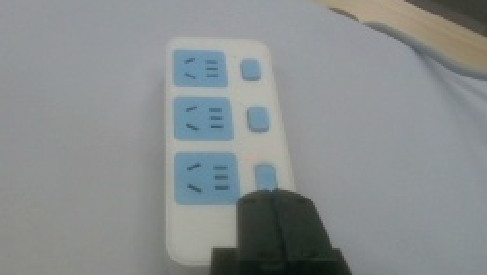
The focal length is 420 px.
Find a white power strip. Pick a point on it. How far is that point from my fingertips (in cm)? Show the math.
Where the fingertips would meet: at (266, 227), depth: about 11.2 cm
White power strip: at (227, 144), depth: about 23.9 cm
Forward = object depth - fingertip depth = 23.9 - 11.2 = 12.7 cm
Right of the fingertips: about -1.2 cm
Down from the fingertips: about -3.8 cm
Distance = sqrt(forward^2 + right^2 + down^2) = sqrt(12.7^2 + (-1.2)^2 + (-3.8)^2) = 13.3 cm
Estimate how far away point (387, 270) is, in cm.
24.5
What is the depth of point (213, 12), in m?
0.35
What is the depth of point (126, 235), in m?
0.24
